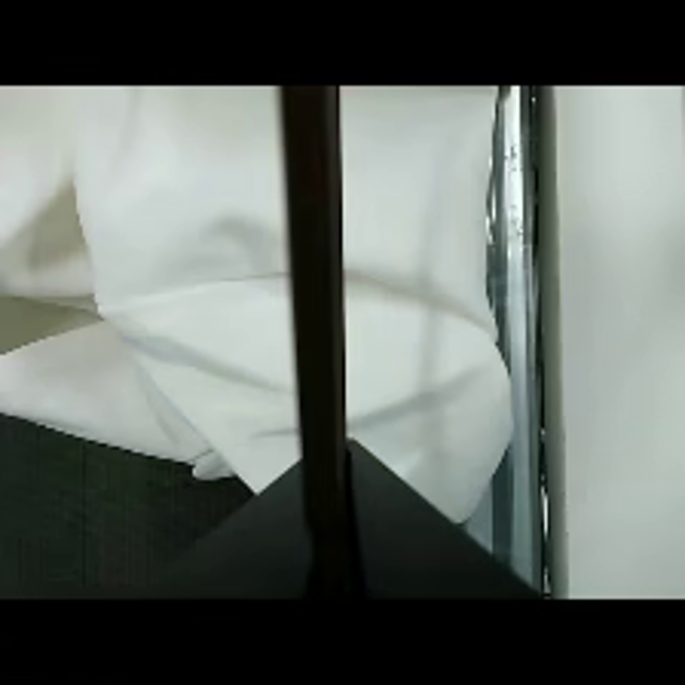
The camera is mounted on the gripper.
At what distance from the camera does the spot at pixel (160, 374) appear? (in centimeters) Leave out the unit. 29.0
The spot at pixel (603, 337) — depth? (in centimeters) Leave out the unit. 30.8
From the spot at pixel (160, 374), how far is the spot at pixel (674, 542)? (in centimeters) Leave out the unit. 22.4
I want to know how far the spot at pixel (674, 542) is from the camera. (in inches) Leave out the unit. 12.1
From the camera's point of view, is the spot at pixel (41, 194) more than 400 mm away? No.
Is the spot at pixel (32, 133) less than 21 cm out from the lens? No.
